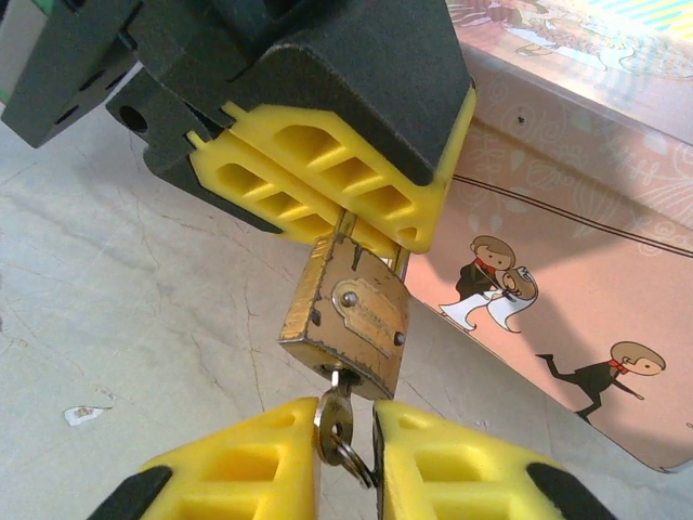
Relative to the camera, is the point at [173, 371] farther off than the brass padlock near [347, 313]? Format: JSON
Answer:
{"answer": true}
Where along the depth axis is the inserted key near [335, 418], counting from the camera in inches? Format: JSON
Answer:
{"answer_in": 3.2}
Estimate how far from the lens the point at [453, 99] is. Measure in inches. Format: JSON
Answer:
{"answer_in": 3.6}
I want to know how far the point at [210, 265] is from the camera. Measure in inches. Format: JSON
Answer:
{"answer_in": 6.7}
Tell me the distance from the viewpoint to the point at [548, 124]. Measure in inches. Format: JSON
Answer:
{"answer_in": 4.1}
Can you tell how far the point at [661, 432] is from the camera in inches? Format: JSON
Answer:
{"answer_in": 4.7}
